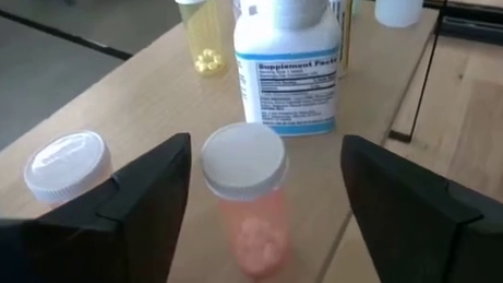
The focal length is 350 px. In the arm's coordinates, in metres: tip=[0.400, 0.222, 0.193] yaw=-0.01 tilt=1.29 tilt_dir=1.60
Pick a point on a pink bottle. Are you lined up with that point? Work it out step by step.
Pink bottle: at (244, 158)
Going straight down, the gripper lands at: (273, 152)
Gap right in the picture ≈ -0.008 m
Gap up in the picture ≈ -0.004 m
Picture right, in the arm's axes = (cos(yaw), sin(yaw)) = (cos(-0.01), sin(-0.01)) = (1.000, -0.010)
Picture up, in the arm's axes = (-sin(yaw), cos(yaw)) = (0.010, 1.000)
Move = gap right × picture right + gap up × picture up = -0.008 × (1.000, -0.010) + (-0.004) × (0.010, 1.000) = (-0.008, -0.004) m
Goal = tip + move = (0.400, 0.222) + (-0.008, -0.004) = (0.392, 0.218) m
Distance to move = √((-0.008)² + (-0.004)²) = 0.009 m
Lined up (within 0.02 m)? 0.009 < 0.02, so yes
